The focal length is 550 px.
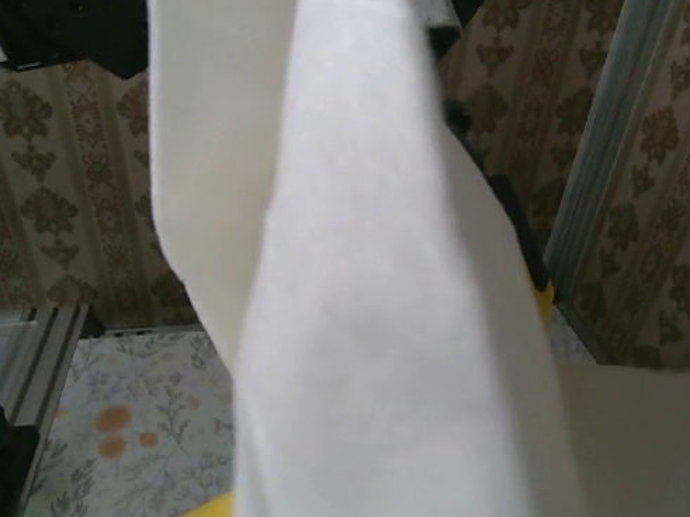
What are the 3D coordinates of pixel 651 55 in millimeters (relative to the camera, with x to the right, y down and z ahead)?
(385, -255, 679)

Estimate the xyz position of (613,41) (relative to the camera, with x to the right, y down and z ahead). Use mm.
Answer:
(343, -278, 693)

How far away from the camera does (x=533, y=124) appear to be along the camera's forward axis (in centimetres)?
74.8

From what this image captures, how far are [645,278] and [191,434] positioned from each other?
60.8cm

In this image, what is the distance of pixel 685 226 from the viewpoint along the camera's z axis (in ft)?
2.120

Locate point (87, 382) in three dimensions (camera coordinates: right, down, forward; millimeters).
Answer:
(-320, 155, 682)

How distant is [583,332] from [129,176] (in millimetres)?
683

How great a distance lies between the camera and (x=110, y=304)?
80.6 cm

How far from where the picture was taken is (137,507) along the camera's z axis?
1.812 feet

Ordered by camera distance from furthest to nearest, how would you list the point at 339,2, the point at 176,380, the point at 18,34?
the point at 176,380
the point at 18,34
the point at 339,2

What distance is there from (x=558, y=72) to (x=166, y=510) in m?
0.696

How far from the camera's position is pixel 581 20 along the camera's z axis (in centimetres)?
67.6

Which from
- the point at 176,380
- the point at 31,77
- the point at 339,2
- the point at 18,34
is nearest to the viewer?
the point at 339,2

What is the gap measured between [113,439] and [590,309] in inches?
27.31

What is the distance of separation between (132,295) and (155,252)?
8.6cm

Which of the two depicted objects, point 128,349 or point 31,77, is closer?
point 31,77

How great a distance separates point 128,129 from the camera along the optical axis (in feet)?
2.178

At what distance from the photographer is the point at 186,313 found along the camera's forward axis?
33.06 inches

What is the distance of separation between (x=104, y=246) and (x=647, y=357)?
2.446ft

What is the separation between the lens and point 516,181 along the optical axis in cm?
80.0

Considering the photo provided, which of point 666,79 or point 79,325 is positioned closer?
point 666,79

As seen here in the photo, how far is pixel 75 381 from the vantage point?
0.683m
